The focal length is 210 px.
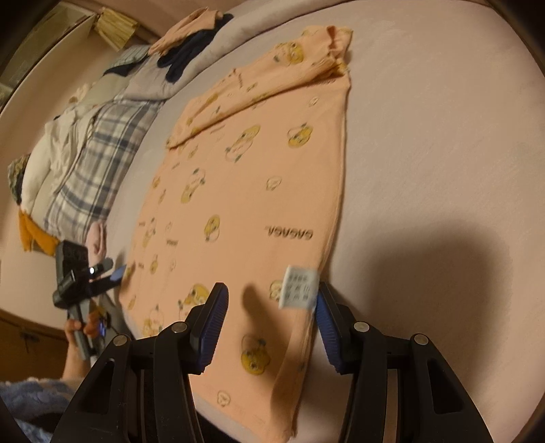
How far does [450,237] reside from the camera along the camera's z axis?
7.1 centimetres

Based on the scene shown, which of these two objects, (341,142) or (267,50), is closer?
(341,142)

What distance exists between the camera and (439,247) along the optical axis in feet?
0.241

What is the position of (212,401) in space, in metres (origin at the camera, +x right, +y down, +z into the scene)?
(-0.043, 0.126, 0.112)

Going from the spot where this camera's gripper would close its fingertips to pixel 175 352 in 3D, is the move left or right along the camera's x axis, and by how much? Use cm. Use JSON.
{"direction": "left", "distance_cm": 3.5}

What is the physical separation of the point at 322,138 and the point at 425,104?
0.083m

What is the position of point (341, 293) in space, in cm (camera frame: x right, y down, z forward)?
(3.5, 3.1, 9.7)

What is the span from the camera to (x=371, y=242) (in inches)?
3.77

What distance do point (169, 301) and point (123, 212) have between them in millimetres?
389

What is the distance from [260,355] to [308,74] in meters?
0.219

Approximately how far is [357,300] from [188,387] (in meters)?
0.081

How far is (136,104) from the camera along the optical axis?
0.593m

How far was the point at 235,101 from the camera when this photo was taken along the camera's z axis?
0.215 m

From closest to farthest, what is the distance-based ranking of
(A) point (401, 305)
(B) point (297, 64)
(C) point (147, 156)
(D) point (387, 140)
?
(A) point (401, 305), (D) point (387, 140), (B) point (297, 64), (C) point (147, 156)

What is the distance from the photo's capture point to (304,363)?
8.9cm

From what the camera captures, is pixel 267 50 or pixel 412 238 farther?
pixel 267 50

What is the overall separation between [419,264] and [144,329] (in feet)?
0.870

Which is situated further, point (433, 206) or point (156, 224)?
point (156, 224)

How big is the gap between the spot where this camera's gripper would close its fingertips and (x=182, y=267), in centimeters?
9.4

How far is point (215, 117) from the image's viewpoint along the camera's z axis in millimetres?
230

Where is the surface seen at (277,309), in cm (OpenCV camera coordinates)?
(0.4, 4.3, 11.1)

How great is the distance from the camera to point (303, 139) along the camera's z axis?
13.9 centimetres

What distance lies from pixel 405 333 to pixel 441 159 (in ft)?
0.303

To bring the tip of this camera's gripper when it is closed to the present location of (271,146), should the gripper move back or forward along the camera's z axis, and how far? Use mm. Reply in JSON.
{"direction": "forward", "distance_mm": 27}

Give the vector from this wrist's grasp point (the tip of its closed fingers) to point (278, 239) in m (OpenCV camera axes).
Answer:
(0.004, -0.031, -0.004)

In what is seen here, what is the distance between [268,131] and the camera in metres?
0.166

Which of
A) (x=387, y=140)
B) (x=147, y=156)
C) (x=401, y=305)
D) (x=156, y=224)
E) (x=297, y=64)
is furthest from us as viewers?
(x=147, y=156)
